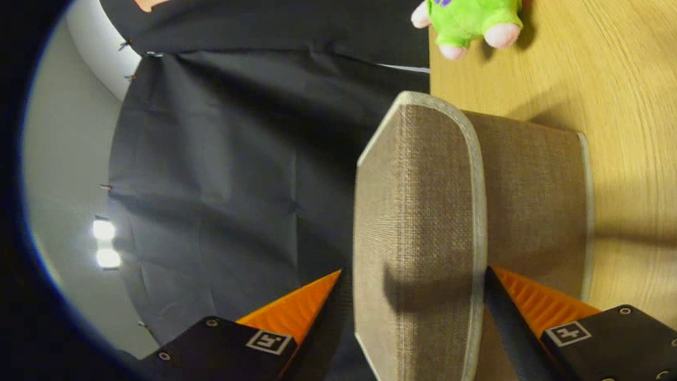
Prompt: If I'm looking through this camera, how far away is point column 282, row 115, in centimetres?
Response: approximately 95.0 cm

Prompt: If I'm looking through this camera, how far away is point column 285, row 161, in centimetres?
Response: approximately 92.8 cm

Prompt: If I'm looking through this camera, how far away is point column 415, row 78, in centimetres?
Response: approximately 98.7 cm

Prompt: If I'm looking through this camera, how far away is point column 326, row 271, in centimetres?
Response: approximately 89.3 cm

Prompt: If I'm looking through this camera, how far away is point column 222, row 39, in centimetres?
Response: approximately 88.3 cm

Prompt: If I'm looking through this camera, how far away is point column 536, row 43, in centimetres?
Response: approximately 21.6 cm

